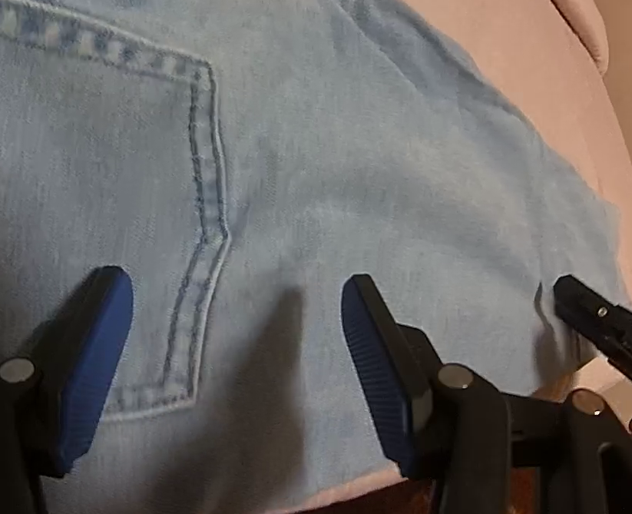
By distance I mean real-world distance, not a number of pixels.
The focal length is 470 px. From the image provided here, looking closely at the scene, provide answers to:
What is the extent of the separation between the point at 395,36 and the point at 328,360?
153 millimetres

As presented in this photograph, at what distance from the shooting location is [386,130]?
0.19 metres

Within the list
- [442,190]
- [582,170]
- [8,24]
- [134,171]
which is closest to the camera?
[8,24]

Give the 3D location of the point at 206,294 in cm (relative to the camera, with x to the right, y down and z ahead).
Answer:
(-2.7, 1.0, 11.8)

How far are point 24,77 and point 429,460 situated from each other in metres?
0.11

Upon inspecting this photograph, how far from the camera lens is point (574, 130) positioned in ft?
1.55

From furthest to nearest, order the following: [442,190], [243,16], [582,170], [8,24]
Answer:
1. [582,170]
2. [442,190]
3. [243,16]
4. [8,24]

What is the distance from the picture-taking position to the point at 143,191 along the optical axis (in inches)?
4.31

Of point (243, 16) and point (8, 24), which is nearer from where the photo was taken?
point (8, 24)

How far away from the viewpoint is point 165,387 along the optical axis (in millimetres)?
107

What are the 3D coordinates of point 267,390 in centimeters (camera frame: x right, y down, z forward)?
(-1.2, 3.7, 12.7)

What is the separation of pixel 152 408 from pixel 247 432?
0.092 ft

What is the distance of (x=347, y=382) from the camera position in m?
0.15

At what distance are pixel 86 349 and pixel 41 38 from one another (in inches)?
2.85

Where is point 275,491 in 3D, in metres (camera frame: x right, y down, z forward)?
(-0.009, 0.068, 0.123)

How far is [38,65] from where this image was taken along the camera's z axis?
0.09 meters

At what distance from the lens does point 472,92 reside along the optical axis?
0.25 m

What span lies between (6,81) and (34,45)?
0.038 ft

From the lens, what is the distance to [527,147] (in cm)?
29.4

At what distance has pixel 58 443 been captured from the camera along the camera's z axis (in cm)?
6.4

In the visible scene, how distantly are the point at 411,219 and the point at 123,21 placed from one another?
0.13m

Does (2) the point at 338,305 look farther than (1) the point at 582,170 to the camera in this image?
No

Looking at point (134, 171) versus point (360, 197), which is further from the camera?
point (360, 197)
